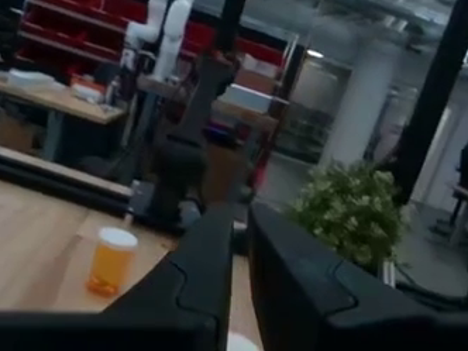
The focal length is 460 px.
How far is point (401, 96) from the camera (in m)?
4.81
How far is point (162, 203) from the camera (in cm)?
78.0
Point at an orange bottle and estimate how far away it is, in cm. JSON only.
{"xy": [113, 260], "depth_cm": 50.9}
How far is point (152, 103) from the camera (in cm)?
306.3
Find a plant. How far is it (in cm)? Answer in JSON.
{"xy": [355, 213], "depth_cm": 61.7}
